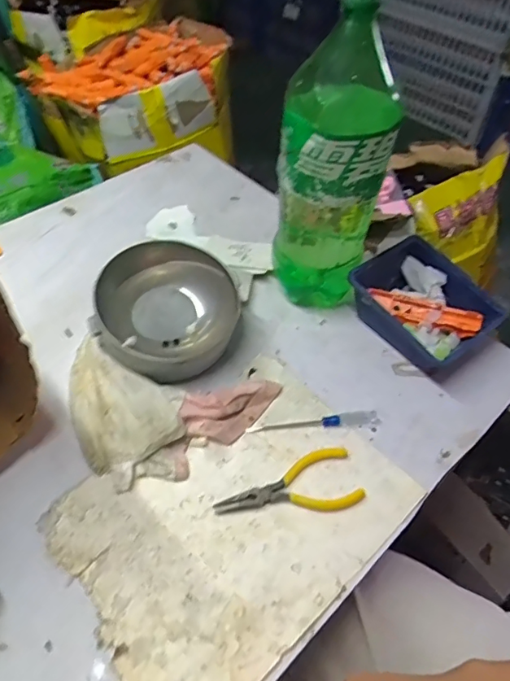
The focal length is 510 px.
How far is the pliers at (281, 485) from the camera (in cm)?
46.0
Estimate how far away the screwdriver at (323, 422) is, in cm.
50.7
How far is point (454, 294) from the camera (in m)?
0.545
